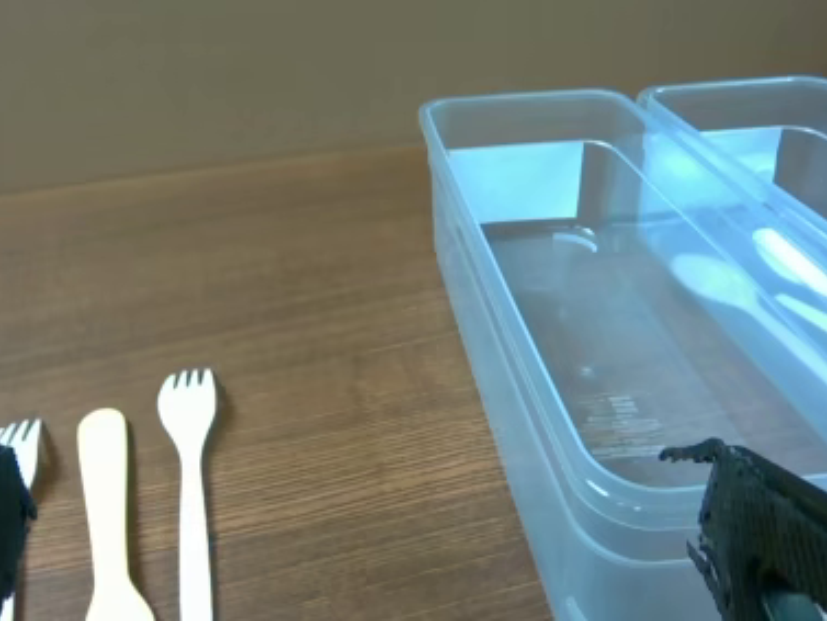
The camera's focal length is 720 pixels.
Could the gripper sweep through the whole left half of the photo and hit the forks near (187,488)?
(a) yes
(b) no
(a) yes

Which way should the wrist camera pan, left or right, to push the forks near (187,488) out of the image soonest?
(a) left
(b) right
(b) right

